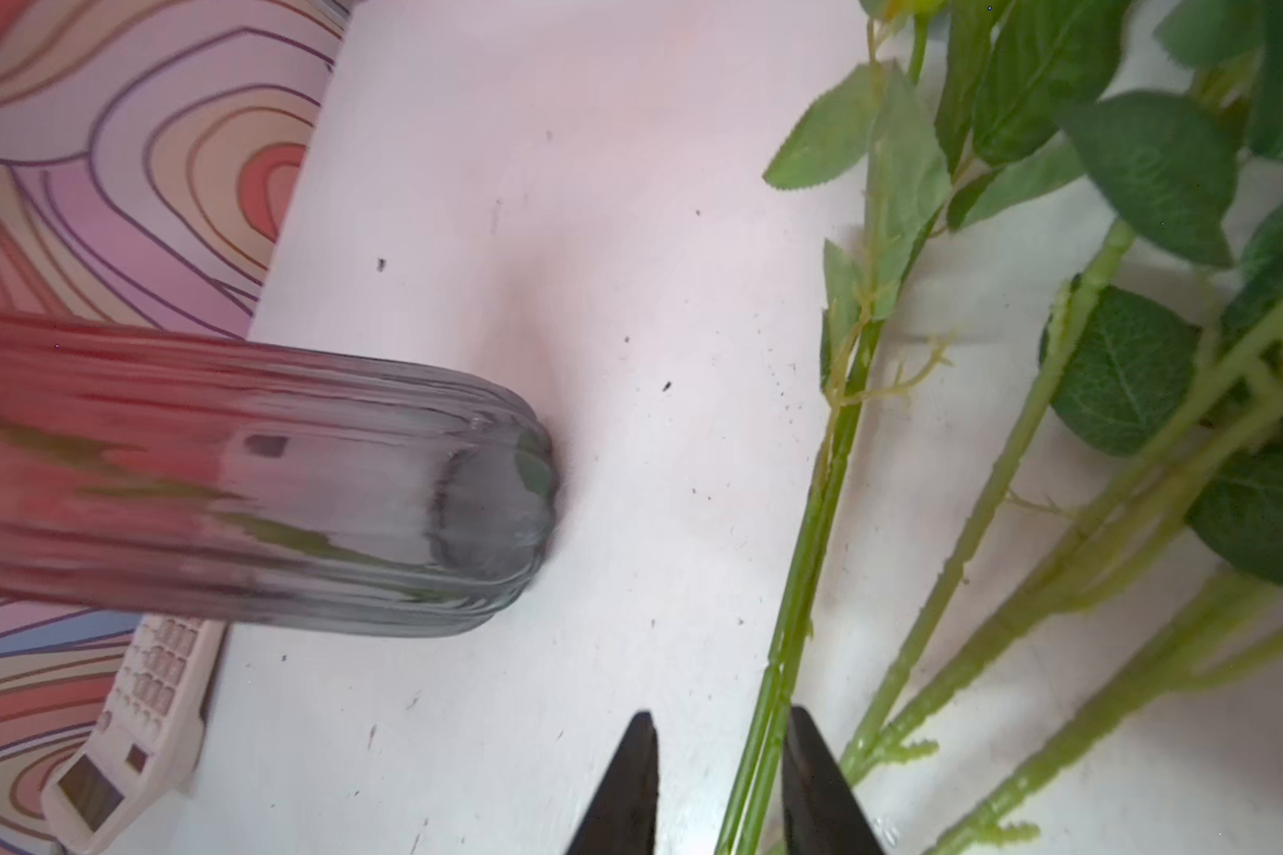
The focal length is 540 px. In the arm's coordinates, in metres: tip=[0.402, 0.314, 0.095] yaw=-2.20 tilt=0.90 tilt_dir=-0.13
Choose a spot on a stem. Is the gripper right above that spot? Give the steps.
Stem: pixel (765, 738)
Spot straight below the gripper: (840, 684)
Offset right in the image ~ -0.019 m
Offset up in the image ~ -0.013 m
Image right, in the arm's axes = (cos(yaw), sin(yaw)) = (cos(-2.20), sin(-2.20)) = (-0.589, -0.808)
Image up, in the arm's axes = (-sin(yaw), cos(yaw)) = (0.808, -0.589)
Move = offset right * image right + offset up * image up = -0.019 * (-0.589, -0.808) + (-0.013) * (0.808, -0.589) = (0.001, 0.023) m
Target = tip + move = (0.402, 0.314) + (0.001, 0.023) = (0.403, 0.337) m
Distance to move = sqrt(0.001**2 + 0.023**2) = 0.023 m
Lined up (within 0.02 m)? 0.023 >= 0.02, so no
